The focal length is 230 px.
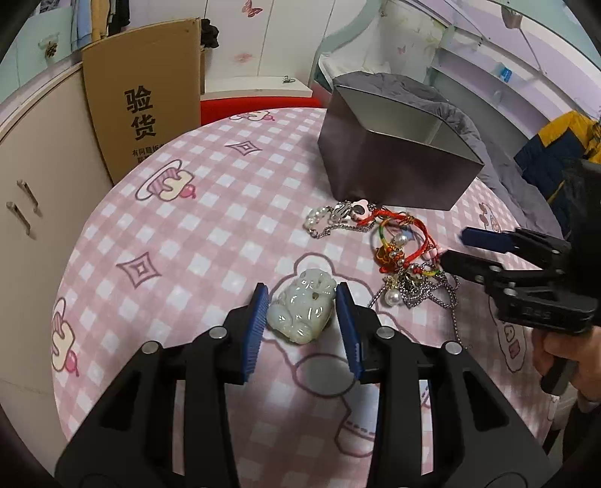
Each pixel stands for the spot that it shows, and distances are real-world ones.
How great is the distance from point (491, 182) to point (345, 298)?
85.4 cm

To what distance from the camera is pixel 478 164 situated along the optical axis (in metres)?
0.162

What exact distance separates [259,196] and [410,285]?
12.6 cm

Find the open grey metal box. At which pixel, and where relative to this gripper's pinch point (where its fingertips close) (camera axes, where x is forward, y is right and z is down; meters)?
[391, 150], offset (0.016, 0.062, -0.091)

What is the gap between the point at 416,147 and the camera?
145 millimetres

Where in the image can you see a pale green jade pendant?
(302, 306)

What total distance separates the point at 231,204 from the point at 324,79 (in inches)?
57.86

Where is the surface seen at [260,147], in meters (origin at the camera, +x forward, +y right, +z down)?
(0.210, -0.040, -0.080)

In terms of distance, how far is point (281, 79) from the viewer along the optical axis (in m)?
1.275

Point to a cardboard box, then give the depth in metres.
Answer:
(147,105), 0.597 metres

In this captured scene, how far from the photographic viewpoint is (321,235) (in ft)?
0.525

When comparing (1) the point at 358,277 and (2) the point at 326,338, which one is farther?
(1) the point at 358,277

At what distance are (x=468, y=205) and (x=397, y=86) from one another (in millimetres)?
1362

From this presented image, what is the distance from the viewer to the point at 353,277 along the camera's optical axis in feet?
0.478

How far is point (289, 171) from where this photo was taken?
0.642ft

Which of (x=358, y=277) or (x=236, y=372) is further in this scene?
(x=358, y=277)

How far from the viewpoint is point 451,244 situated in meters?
0.185

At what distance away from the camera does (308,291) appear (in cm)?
12.6

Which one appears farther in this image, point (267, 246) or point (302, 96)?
point (302, 96)

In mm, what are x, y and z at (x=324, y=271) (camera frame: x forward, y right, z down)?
(137, 13, 24)
